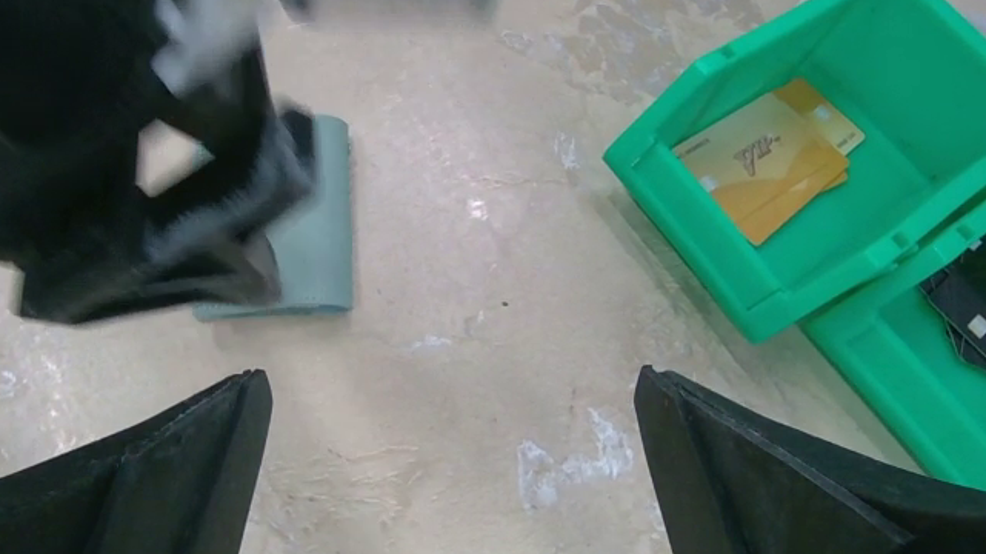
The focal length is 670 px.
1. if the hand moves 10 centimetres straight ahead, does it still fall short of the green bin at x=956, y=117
yes
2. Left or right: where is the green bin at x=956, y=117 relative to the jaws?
Right for the green bin at x=956, y=117.
